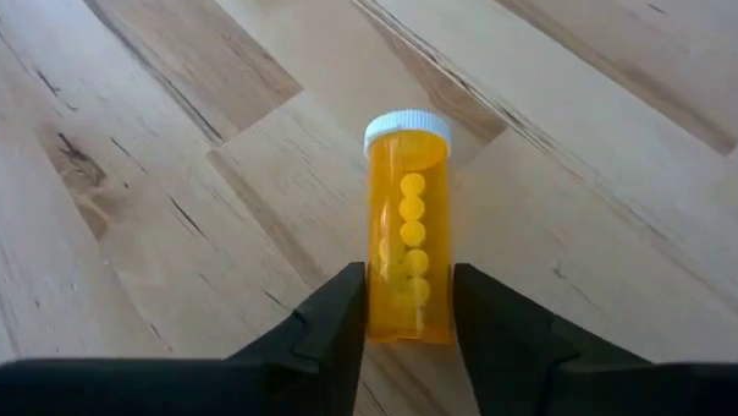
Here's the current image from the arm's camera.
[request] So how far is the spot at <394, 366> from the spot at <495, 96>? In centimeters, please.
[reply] About 10.1 cm.
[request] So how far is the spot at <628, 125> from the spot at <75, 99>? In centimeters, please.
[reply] About 21.0 cm.
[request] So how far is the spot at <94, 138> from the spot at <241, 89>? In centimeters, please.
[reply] About 5.7 cm.
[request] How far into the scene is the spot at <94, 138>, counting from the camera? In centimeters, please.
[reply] About 15.0 cm.
